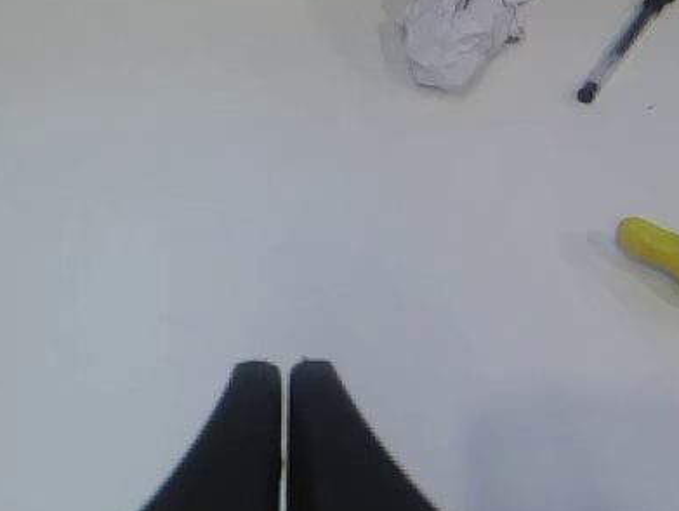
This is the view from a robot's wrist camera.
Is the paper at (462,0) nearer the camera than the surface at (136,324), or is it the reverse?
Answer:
The surface at (136,324)
